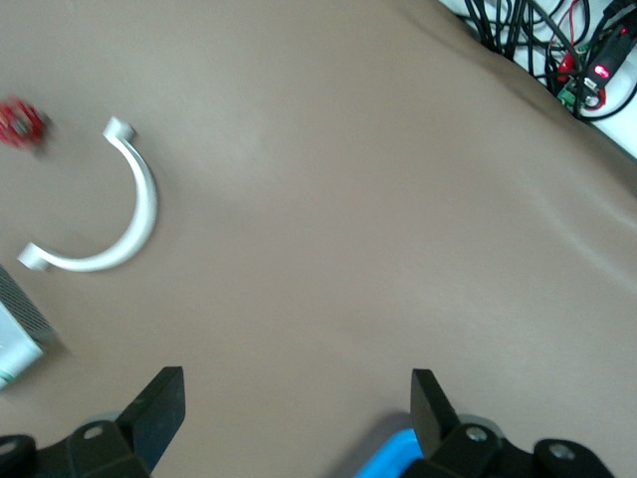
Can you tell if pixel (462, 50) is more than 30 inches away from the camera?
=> nope
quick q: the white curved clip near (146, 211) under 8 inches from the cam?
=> nope
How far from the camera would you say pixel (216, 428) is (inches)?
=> 18.2 inches
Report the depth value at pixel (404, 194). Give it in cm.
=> 45.0 centimetres
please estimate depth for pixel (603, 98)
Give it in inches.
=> 17.1 inches
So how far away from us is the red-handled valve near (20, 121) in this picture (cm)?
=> 42.3 centimetres
